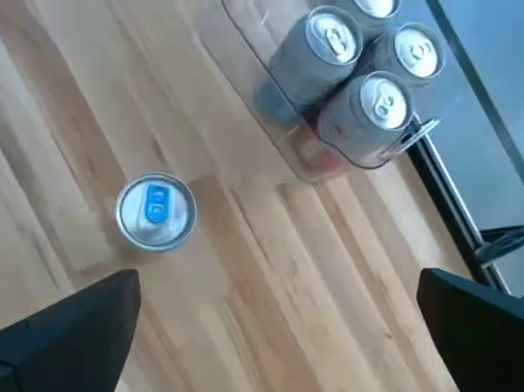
> Tell me the width of the silver can at x=156, y=210 in the real world.
Roughly 5.1 centimeters.
> how far away is the silver can at x=156, y=210 from the camera in this shot
Roughly 25.4 centimeters.
